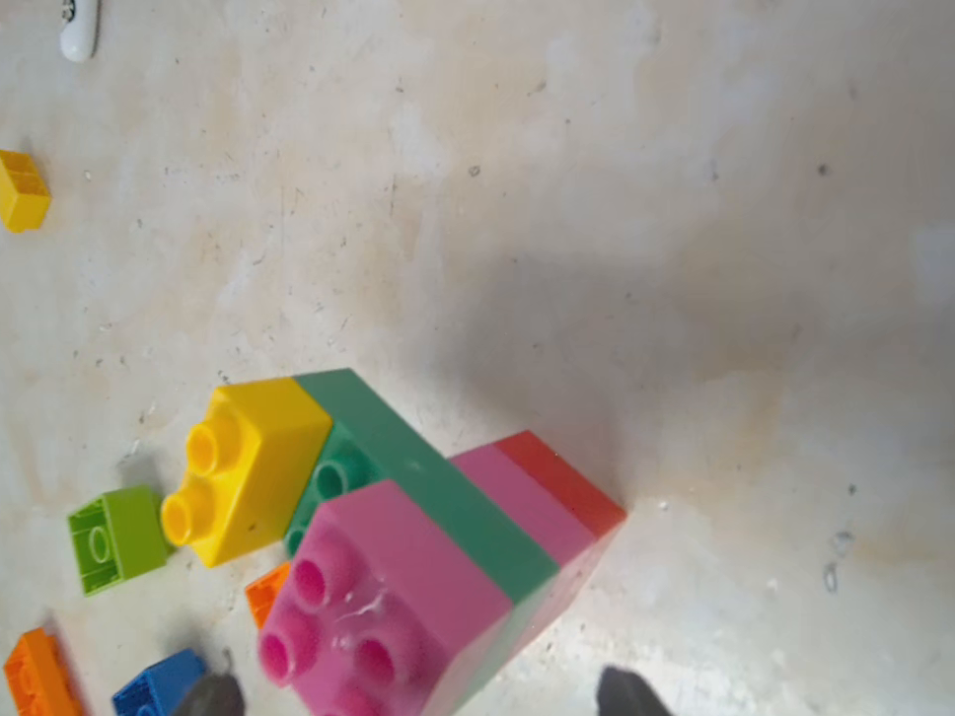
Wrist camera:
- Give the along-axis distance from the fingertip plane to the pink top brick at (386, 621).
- 0.006 meters
